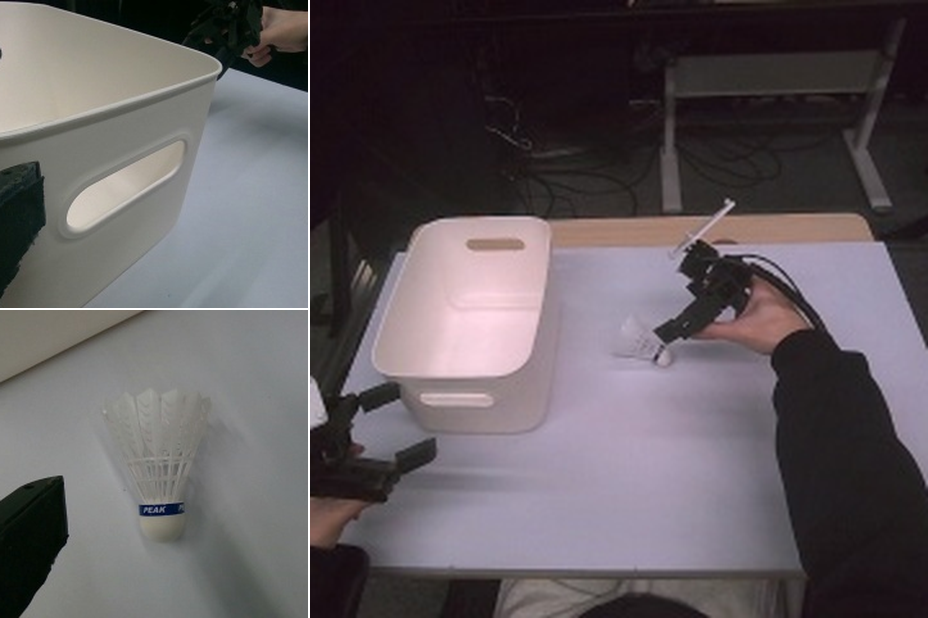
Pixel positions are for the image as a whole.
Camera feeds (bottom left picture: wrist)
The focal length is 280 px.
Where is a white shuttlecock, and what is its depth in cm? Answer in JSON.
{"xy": [159, 460], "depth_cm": 14.5}
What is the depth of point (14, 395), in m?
0.217
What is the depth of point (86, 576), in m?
0.166
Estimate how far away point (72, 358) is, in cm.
22.2
